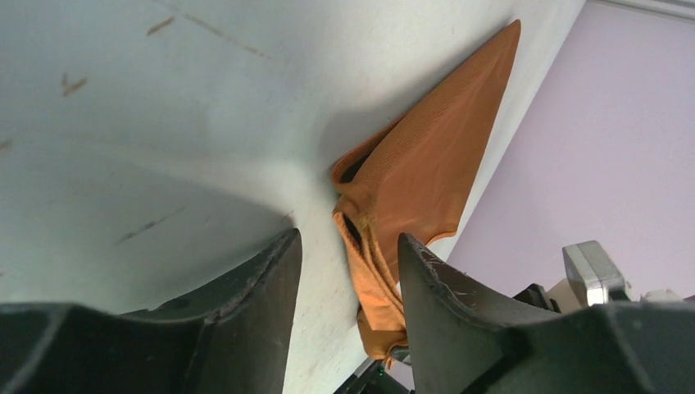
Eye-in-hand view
the point at column 615, row 45 range from camera: 25.4 in
viewer distance to the point at column 143, row 269: 3.6 in
the point at column 524, row 306 observed depth: 2.9 in
estimated depth of the point at column 392, row 285: 8.2 in
sensor-to-point at column 92, row 199 distance: 2.9 in
the point at column 210, row 339 z distance from camera: 2.2 in
the point at column 392, row 239 distance to camera: 9.7 in
